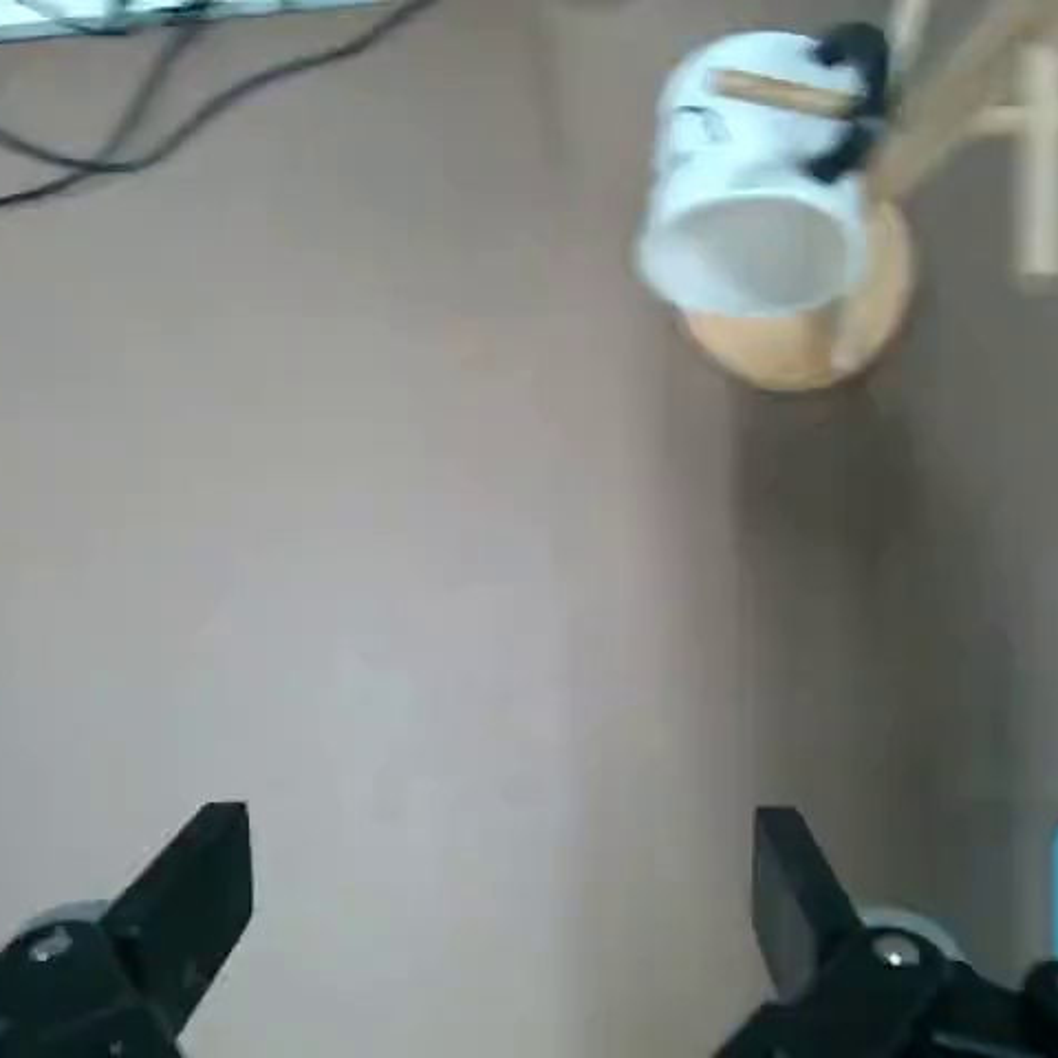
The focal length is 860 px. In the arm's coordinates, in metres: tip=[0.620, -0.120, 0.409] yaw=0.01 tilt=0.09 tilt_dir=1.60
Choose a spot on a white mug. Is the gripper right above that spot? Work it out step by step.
White mug: at (757, 186)
Spot straight below the gripper: (552, 596)
Gap right in the image ≈ 0.085 m
Gap up in the image ≈ 0.182 m
Image right, in the arm's axes = (cos(yaw), sin(yaw)) = (cos(0.01), sin(0.01)) = (1.000, 0.010)
Image up, in the arm's axes = (-sin(yaw), cos(yaw)) = (-0.010, 1.000)
Move = gap right × image right + gap up × image up = 0.085 × (1.000, 0.010) + 0.182 × (-0.010, 1.000) = (0.083, 0.183) m
New position = tip + move = (0.620, -0.120) + (0.083, 0.183) = (0.703, 0.063) m
Distance to move = √(0.083² + 0.183²) = 0.201 m
Lined up (within 0.02 m)? 0.201 ≥ 0.02, so no
